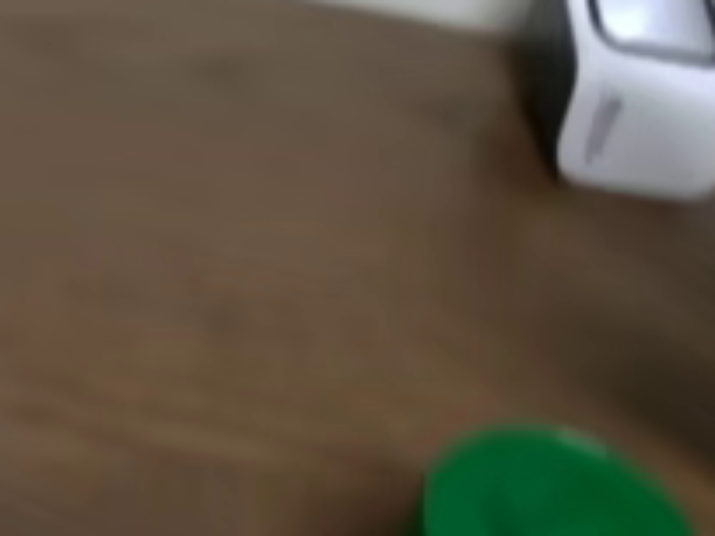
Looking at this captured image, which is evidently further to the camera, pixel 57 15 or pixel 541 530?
pixel 57 15

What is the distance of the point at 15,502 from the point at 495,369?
180mm

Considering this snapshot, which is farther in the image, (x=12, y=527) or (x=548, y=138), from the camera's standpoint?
(x=548, y=138)

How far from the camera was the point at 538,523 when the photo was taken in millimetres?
249

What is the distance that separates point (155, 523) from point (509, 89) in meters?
0.354

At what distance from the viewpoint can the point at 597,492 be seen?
26.1cm

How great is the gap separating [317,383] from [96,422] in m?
0.078

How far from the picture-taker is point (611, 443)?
0.405 meters

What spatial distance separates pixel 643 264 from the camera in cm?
50.3

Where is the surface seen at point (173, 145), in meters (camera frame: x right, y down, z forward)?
(-0.078, -0.052, 0.479)

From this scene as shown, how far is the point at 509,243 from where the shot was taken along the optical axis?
19.20 inches

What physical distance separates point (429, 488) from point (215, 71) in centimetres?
33.1

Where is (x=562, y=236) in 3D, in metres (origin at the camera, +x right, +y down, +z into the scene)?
(0.090, -0.014, 0.504)

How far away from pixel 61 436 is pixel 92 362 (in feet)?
0.110

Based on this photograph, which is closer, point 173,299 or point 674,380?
point 173,299

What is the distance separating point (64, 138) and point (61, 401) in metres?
0.148

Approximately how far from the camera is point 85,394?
1.171ft

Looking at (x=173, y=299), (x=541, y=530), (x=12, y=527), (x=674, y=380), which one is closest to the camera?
(x=541, y=530)

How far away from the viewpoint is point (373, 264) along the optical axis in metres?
0.451

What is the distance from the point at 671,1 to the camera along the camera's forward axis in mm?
553

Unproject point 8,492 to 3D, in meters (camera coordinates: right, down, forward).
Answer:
(-0.098, 0.063, 0.321)

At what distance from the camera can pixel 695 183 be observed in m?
0.547

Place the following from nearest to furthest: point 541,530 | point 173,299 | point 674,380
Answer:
point 541,530 < point 173,299 < point 674,380
